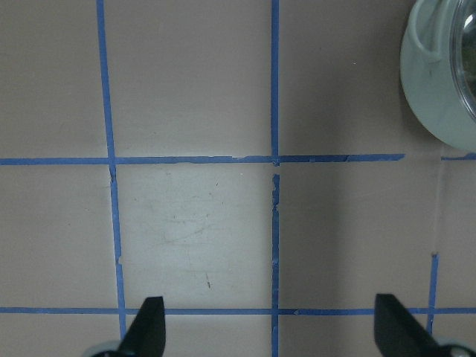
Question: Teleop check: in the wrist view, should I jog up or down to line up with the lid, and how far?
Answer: Up: 7 in.

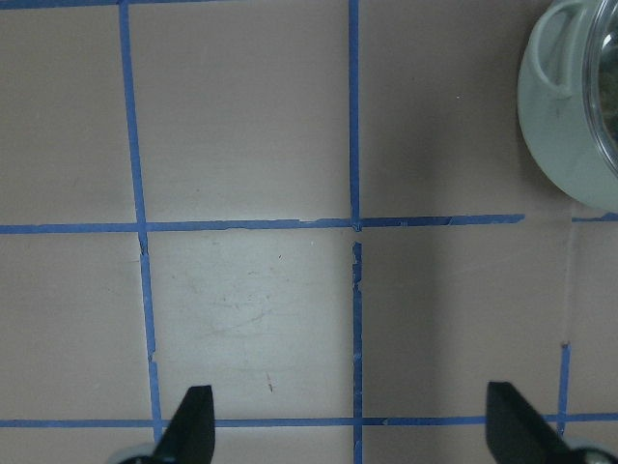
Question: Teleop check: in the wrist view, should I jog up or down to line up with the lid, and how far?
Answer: Up: 7 in.

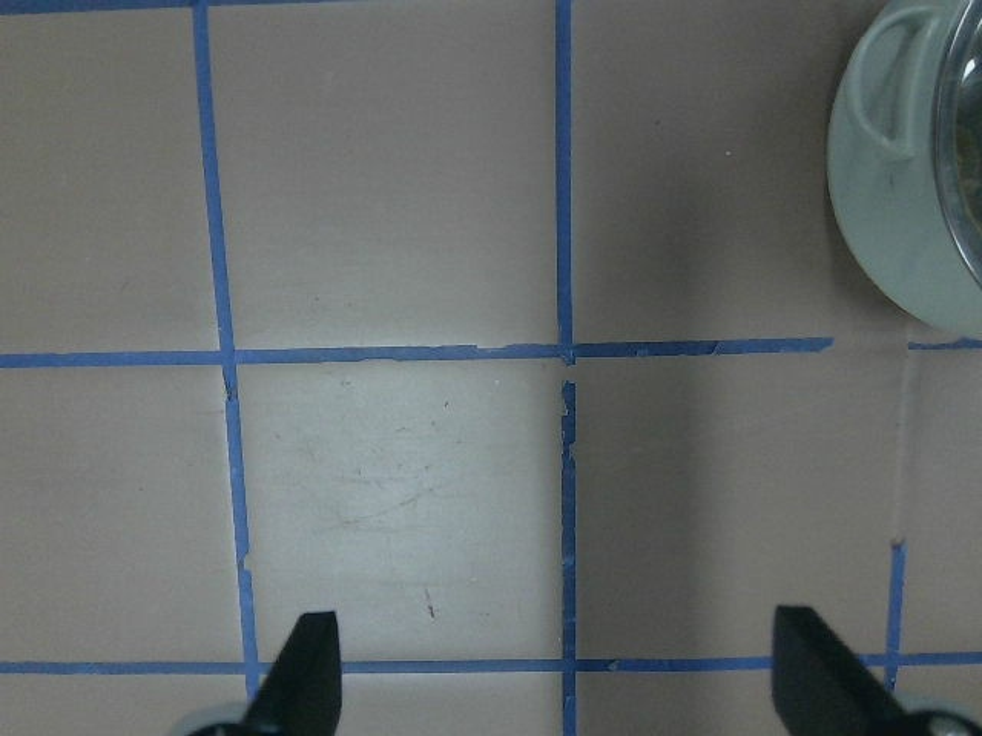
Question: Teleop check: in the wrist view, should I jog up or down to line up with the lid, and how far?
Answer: Up: 7 in.

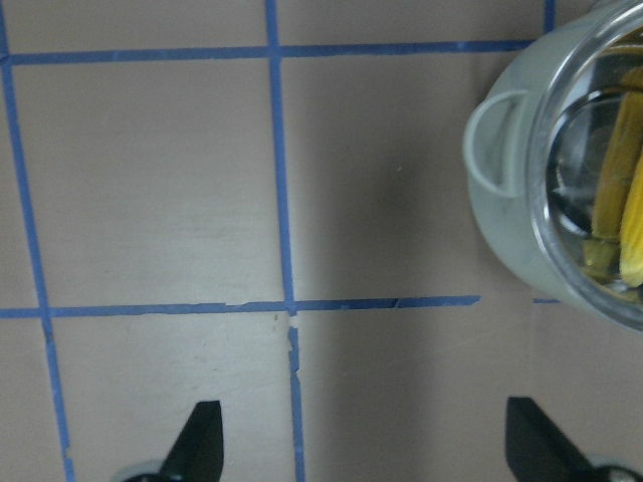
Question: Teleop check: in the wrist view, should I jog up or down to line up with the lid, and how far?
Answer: Up: 5 in.

